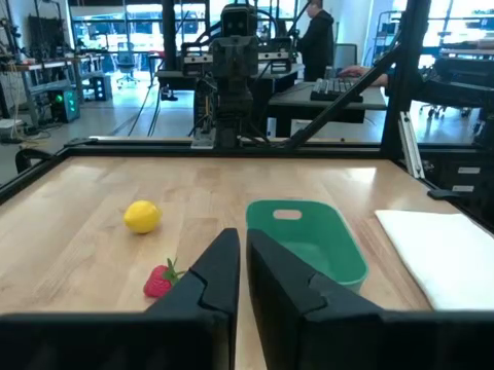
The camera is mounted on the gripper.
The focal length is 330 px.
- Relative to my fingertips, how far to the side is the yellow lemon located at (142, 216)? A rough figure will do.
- 10 cm to the left
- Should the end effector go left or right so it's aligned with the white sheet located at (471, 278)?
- right
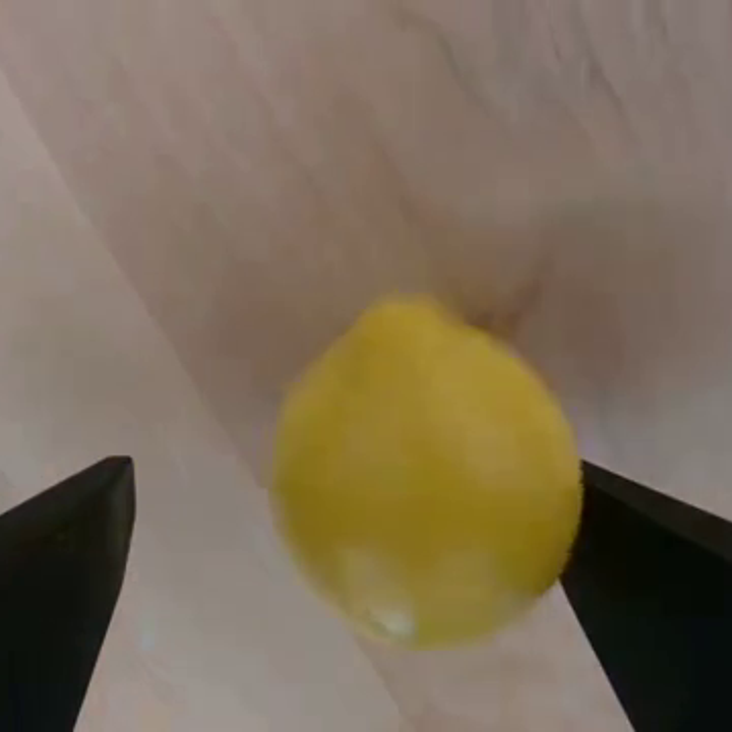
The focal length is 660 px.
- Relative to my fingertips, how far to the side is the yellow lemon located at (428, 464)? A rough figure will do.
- 1 cm to the right
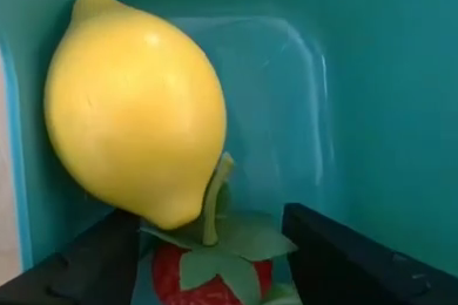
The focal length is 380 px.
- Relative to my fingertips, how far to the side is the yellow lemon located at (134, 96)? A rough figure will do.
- 2 cm to the left
